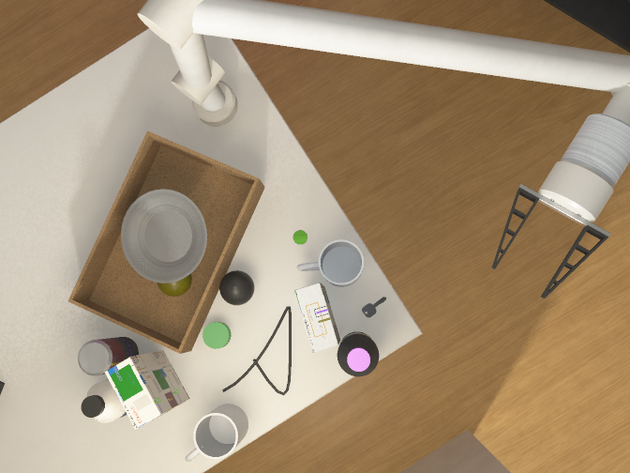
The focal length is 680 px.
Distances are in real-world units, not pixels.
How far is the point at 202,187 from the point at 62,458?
1.661 ft

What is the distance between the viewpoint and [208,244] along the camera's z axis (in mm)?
1147

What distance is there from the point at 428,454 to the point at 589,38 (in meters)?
1.169

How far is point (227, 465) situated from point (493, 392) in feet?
2.320

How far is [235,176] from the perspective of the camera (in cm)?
114.5

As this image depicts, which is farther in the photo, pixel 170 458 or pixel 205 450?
pixel 170 458

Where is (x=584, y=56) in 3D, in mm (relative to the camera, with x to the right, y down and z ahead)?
(304, -202, 779)

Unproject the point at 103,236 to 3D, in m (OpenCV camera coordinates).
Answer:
(-0.340, 0.001, 1.094)

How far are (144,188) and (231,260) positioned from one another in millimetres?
196

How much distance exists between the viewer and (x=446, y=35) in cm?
75.1

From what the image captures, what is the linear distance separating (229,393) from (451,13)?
1.247m

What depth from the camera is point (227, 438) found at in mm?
1110

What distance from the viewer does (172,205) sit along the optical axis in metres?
1.087

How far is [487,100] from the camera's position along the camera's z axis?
1.833 meters

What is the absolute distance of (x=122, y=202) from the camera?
3.639ft

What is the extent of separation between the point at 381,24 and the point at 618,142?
11.83 inches

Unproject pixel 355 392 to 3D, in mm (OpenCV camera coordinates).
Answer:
(105, 402, 1767)

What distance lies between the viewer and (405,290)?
178.9 cm

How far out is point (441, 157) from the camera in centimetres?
182.3
